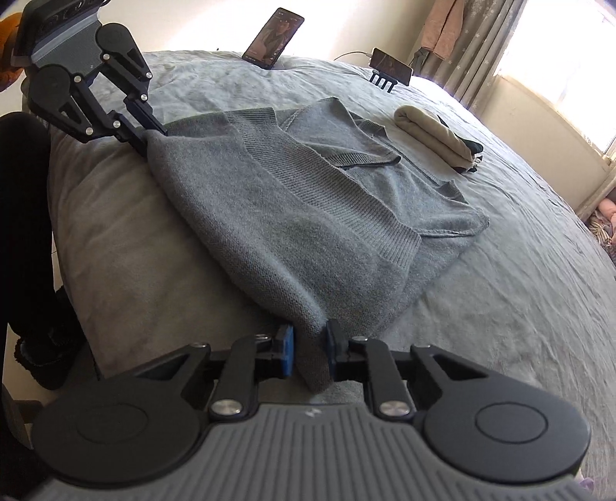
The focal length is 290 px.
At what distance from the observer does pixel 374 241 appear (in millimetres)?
222

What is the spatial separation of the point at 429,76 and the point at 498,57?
69.9cm

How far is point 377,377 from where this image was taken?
0.229ft

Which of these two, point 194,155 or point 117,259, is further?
point 194,155

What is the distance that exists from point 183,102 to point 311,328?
1.120 feet

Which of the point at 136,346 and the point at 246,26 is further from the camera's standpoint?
the point at 246,26

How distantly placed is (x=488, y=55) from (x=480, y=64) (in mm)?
123

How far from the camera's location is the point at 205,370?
0.260ft

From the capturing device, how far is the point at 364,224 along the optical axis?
236 millimetres

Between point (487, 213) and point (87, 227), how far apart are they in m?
0.541

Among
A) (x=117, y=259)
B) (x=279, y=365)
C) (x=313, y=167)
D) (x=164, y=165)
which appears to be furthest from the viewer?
(x=313, y=167)

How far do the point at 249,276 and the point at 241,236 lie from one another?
3.1 cm

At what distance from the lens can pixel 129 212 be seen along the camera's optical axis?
185 millimetres

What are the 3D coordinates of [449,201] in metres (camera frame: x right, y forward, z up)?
(0.194, 0.362, 0.075)

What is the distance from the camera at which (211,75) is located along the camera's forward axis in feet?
1.331

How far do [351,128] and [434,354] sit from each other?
39.9 centimetres

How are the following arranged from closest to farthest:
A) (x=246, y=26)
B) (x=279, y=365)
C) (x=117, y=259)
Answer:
(x=279, y=365), (x=117, y=259), (x=246, y=26)

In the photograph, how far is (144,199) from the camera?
197 millimetres

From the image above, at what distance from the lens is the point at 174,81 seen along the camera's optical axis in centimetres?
32.9

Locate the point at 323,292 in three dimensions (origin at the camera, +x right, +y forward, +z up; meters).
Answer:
(0.007, 0.161, -0.021)

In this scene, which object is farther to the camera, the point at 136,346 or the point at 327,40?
the point at 327,40

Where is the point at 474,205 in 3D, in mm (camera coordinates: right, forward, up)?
(271, 415, 83)

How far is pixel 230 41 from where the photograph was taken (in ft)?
3.497
